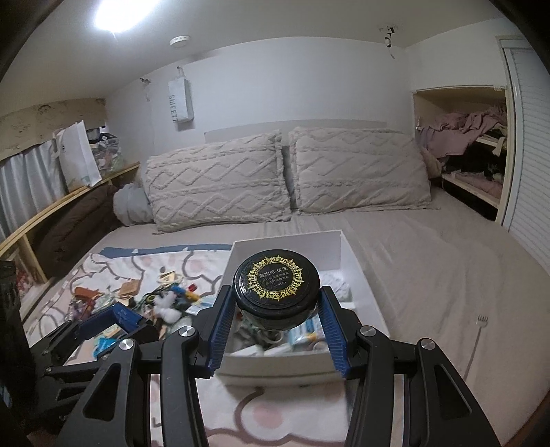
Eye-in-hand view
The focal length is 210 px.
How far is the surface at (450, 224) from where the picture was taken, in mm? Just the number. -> 647
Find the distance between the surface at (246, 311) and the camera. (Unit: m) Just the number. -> 0.100
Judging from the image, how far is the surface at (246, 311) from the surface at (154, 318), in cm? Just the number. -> 45.0
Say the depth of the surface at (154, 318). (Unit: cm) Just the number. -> 41.7
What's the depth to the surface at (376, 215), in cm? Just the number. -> 81.5
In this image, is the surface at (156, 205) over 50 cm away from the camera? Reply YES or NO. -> YES.
